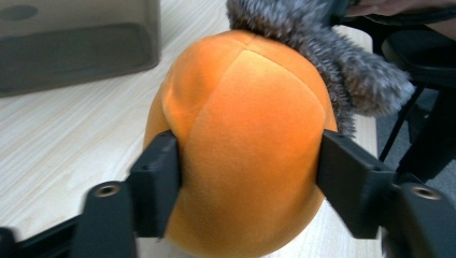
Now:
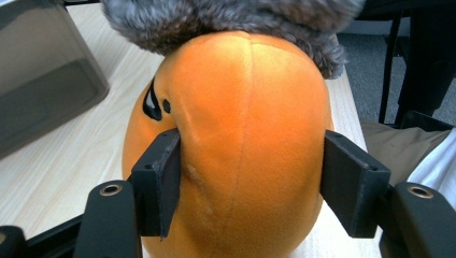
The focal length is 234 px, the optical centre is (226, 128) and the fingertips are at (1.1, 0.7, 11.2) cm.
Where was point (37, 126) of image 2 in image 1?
[87, 71]
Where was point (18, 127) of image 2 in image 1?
[71, 66]
